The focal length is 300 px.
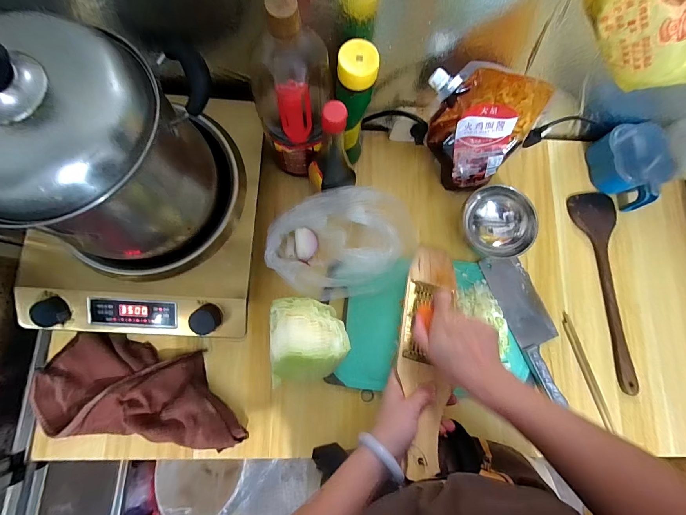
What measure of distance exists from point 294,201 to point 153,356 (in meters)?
0.361

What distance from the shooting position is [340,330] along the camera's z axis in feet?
1.606

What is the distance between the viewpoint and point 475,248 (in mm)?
540

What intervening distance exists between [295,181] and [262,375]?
359 millimetres

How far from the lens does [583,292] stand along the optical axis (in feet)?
1.894

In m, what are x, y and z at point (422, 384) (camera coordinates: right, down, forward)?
(0.111, 0.177, 0.418)

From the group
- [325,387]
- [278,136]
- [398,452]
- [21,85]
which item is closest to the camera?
[21,85]

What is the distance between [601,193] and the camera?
61.0cm

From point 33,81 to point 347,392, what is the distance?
542 mm

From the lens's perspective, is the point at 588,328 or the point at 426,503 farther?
the point at 588,328

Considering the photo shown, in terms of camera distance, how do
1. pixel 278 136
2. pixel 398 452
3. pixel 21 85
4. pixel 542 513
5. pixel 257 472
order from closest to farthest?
pixel 542 513 < pixel 21 85 < pixel 398 452 < pixel 278 136 < pixel 257 472

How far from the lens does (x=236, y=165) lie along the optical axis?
0.479 metres

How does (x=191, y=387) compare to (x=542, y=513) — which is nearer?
(x=542, y=513)

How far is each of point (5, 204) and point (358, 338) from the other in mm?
466

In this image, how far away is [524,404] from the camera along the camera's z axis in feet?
1.081

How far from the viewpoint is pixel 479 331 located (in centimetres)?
37.6

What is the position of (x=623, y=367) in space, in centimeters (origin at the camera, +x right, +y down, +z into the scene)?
(51.8, 20.3, 55.2)

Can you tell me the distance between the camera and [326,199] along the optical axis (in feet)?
1.642

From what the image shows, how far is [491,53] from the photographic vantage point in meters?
0.434

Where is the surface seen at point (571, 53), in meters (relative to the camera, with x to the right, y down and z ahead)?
(0.345, -0.307, 0.452)

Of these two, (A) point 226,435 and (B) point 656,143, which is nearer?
(A) point 226,435

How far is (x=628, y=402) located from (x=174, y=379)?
805 millimetres

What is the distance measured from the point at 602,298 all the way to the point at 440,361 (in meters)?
0.426
